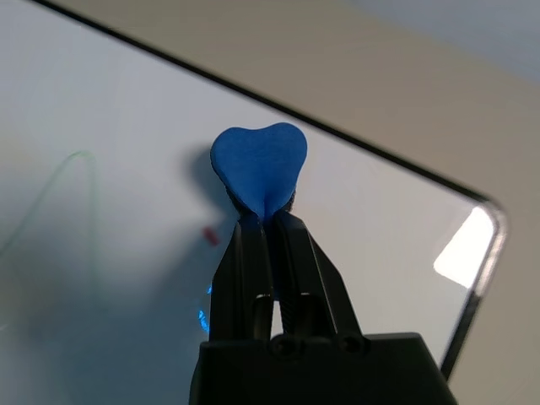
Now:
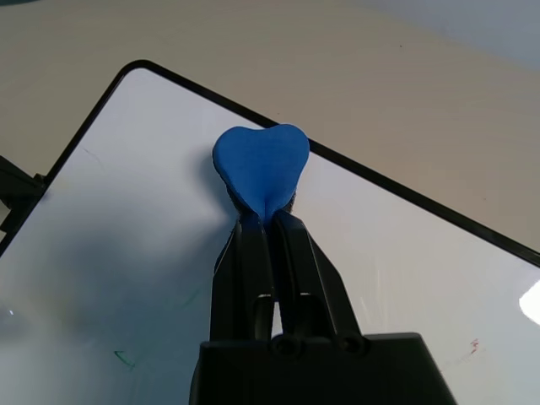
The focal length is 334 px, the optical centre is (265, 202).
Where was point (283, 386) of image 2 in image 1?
on the gripper
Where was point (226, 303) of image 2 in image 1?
on the gripper
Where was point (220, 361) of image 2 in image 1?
on the gripper
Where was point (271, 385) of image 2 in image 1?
on the gripper
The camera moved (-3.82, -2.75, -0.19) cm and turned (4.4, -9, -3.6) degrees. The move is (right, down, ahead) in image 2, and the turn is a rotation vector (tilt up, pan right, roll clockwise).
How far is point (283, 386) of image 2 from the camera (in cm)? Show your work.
In image 1: it moves with the camera, so can't triangulate
Estimated depth ≈ 6.0 cm
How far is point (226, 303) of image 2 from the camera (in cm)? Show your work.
In image 1: it moves with the camera, so can't triangulate
Estimated depth ≈ 8.3 cm
